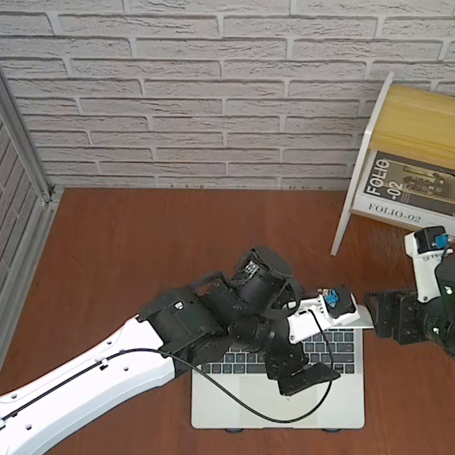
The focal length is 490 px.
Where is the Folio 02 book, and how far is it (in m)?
(398, 186), 0.962 m
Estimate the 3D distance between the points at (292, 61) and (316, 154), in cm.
25.4
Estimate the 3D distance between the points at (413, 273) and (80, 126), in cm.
84.2
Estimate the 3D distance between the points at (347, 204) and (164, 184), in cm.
51.1
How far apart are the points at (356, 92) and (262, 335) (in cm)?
67.3
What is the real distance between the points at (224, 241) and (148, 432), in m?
0.441
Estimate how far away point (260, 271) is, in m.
0.513
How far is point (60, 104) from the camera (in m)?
1.076
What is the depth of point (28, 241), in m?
1.179
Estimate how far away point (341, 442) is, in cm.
85.3
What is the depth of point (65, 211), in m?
1.195
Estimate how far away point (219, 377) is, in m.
0.860
